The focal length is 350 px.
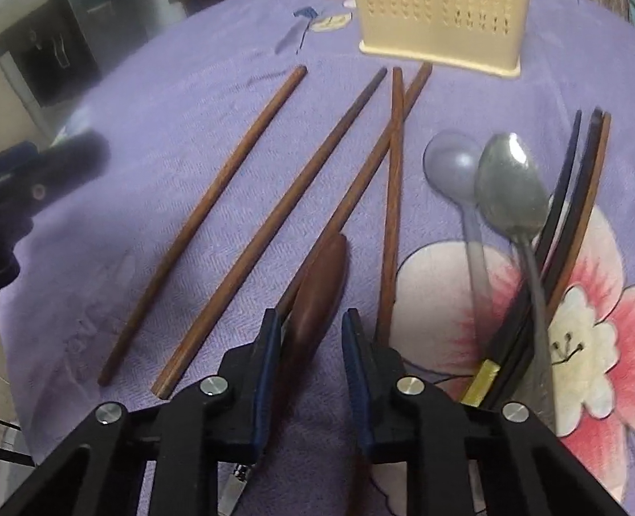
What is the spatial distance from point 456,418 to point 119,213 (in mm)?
208

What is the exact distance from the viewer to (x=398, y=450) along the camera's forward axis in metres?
0.069

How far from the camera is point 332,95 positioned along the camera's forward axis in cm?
21.9

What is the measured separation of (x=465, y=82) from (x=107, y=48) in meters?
0.934

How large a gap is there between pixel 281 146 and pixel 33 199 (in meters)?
0.143

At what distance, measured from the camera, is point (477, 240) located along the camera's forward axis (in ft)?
0.479

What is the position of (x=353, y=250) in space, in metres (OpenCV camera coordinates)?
(0.016, -0.003, 0.154)

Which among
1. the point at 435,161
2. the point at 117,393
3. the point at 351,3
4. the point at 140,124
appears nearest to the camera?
the point at 117,393

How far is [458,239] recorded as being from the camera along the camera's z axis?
148 millimetres

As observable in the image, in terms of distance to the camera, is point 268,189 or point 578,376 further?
point 268,189

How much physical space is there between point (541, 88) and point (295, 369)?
0.250 m

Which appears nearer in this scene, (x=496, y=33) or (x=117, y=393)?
(x=117, y=393)

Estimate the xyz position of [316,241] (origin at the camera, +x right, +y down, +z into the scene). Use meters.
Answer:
(0.000, -0.008, 0.160)

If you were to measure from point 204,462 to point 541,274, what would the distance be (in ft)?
0.457

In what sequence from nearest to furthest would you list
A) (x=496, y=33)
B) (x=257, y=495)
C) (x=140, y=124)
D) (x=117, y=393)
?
(x=257, y=495), (x=117, y=393), (x=496, y=33), (x=140, y=124)

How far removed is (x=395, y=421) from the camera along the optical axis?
7.4cm

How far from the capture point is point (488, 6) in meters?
0.170

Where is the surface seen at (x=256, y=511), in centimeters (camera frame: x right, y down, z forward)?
(-2.1, 9.3, 10.2)

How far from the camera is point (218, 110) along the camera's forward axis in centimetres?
23.2

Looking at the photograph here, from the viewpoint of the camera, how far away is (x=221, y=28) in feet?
1.091

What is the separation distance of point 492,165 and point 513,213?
0.082 feet

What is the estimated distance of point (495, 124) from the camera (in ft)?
0.602
